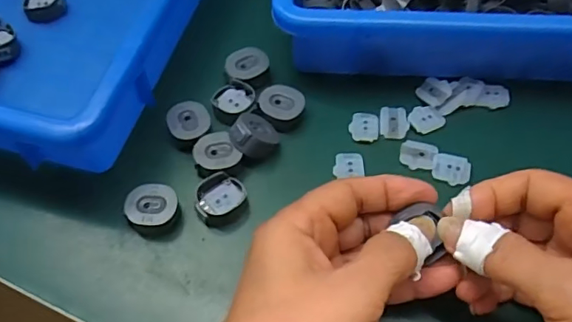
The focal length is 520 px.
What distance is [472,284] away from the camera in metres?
0.241

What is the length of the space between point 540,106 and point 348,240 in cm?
18.7

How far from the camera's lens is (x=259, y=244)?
22.2 cm

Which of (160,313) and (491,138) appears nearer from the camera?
(160,313)

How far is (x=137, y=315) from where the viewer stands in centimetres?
26.5

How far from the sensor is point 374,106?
0.333m

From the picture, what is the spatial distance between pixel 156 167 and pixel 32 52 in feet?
0.432

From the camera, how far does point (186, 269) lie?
279 millimetres

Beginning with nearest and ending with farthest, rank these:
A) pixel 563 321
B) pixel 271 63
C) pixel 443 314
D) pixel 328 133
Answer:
pixel 563 321
pixel 443 314
pixel 328 133
pixel 271 63

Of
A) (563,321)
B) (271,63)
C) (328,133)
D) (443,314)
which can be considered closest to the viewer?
(563,321)

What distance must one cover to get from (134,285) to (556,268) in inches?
7.79

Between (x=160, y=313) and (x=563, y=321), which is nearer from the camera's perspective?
(x=563, y=321)

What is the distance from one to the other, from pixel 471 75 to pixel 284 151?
132 mm

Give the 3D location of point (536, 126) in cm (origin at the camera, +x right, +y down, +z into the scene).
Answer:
(16.3, -2.2, 34.1)

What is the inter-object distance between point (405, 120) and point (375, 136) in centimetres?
2.3

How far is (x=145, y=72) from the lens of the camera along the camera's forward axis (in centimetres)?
29.8

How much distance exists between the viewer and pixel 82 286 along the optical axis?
274 mm

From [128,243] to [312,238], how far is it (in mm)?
116

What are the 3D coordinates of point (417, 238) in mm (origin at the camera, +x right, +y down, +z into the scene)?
(57, 34, 228)

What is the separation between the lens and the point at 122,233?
0.290 m

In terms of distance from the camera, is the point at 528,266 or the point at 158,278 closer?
the point at 528,266

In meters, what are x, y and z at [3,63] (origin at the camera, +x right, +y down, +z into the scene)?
(-0.187, -0.065, 0.347)

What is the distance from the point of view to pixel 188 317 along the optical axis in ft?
0.872
